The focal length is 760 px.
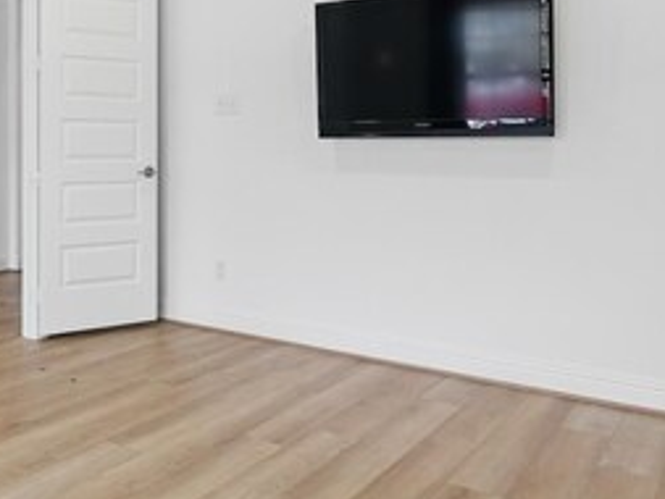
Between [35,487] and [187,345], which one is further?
[187,345]

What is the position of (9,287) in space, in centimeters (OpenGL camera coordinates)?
(-246, -31, -553)

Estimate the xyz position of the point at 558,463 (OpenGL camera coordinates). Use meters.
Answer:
(0.73, -0.72, -3.05)

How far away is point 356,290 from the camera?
4.23m

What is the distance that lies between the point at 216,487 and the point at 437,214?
1910 mm

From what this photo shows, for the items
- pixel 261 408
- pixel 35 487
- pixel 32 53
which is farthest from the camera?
pixel 32 53

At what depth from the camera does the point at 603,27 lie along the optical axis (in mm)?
3547

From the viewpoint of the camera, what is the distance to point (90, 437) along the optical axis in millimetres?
2872

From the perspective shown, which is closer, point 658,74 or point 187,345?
point 658,74

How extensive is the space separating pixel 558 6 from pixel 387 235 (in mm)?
1342

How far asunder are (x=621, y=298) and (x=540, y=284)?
32cm

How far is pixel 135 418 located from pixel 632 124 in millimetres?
2408

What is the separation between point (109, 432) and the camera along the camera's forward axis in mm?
2939

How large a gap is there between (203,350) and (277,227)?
0.80 meters

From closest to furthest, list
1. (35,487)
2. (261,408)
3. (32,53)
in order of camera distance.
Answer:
(35,487), (261,408), (32,53)

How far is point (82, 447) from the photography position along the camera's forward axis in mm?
2773

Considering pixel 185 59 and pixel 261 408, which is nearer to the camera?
pixel 261 408

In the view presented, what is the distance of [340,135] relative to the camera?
4.02m

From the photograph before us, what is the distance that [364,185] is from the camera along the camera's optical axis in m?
4.13

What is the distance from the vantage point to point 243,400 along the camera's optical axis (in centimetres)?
343

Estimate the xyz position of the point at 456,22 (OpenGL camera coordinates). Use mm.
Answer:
(556, 1078, -3692)

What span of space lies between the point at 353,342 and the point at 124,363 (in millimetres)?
1209

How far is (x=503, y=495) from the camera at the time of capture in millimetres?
2748
